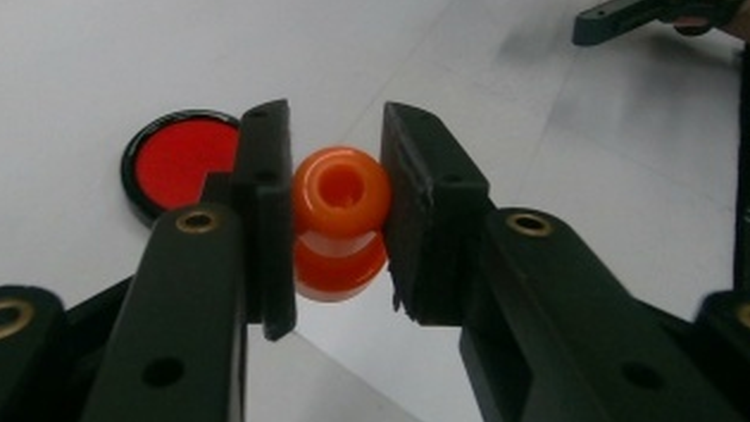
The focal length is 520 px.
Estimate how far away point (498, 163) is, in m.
0.277
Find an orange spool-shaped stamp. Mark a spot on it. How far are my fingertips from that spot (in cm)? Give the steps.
Where the fingertips would meet: at (322, 173), depth ≈ 10.8 cm
Orange spool-shaped stamp: at (339, 177), depth ≈ 10.3 cm
Forward = object depth - fingertip depth = 10.3 - 10.8 = -0.5 cm
Right of the fingertips ≈ 0.3 cm
Down from the fingertips ≈ 0.1 cm
Straight-line distance = √(forward² + right² + down²) = √((-0.5)² + 0.3² + 0.1²) = 0.6 cm
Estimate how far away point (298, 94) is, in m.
0.287
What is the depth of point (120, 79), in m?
0.275
